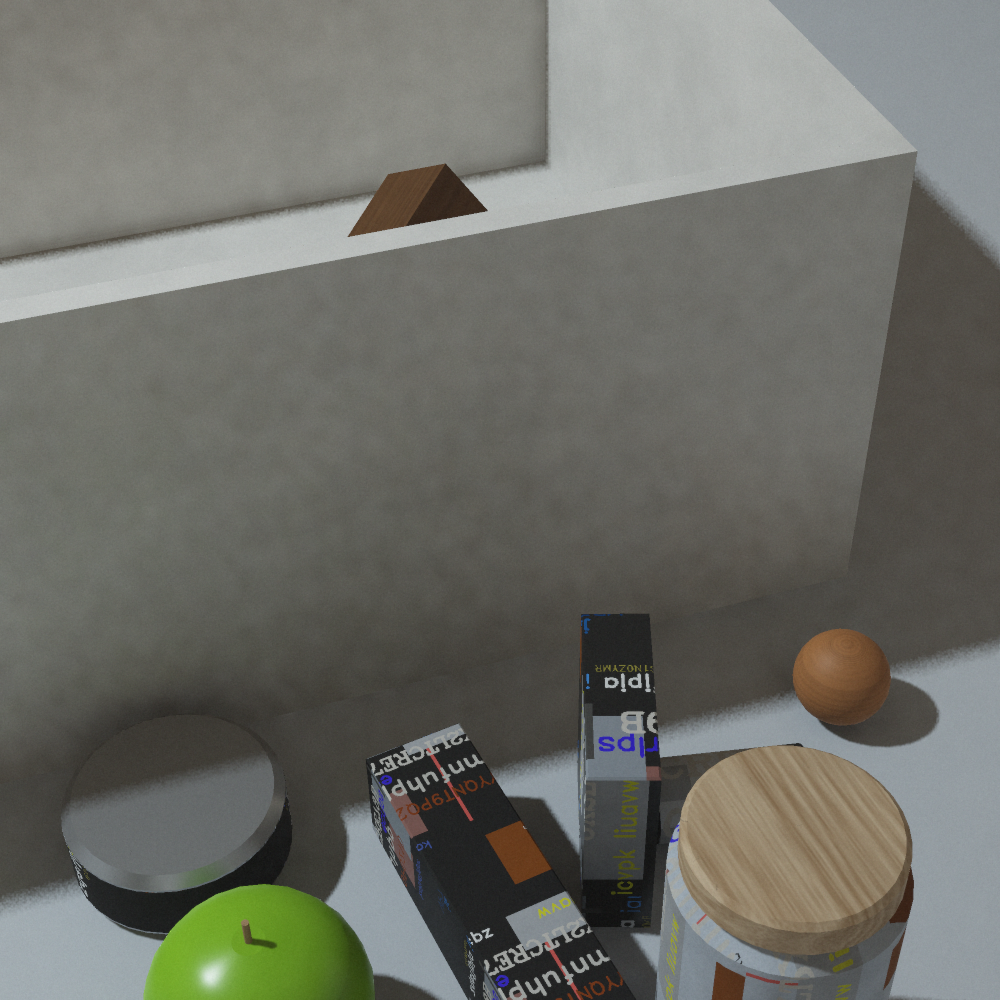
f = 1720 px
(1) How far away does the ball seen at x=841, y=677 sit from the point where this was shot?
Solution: 0.691 m
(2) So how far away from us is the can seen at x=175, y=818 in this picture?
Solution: 0.642 m
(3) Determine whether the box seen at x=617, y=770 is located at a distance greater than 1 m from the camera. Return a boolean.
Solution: false
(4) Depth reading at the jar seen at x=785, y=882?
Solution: 0.493 m
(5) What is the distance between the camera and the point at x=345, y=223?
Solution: 1.005 m
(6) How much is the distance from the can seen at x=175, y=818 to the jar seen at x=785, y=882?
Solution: 0.252 m
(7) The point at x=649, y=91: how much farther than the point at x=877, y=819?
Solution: 0.347 m
